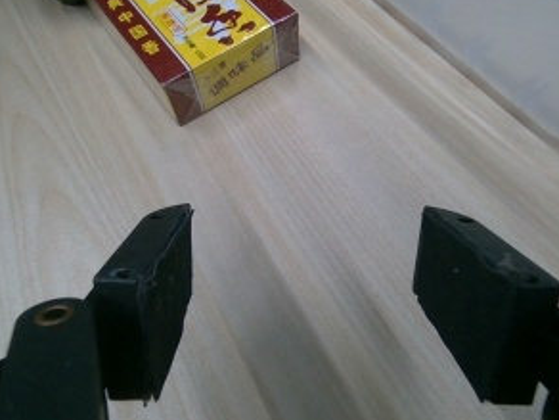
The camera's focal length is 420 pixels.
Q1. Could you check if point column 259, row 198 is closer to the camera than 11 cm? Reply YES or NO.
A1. NO

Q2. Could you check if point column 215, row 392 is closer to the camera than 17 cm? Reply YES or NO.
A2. YES

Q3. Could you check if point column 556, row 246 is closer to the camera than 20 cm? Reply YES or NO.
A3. YES

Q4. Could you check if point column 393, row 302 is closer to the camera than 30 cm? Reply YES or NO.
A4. YES

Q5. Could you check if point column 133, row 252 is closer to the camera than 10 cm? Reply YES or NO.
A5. YES

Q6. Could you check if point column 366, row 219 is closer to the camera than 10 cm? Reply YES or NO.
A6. NO

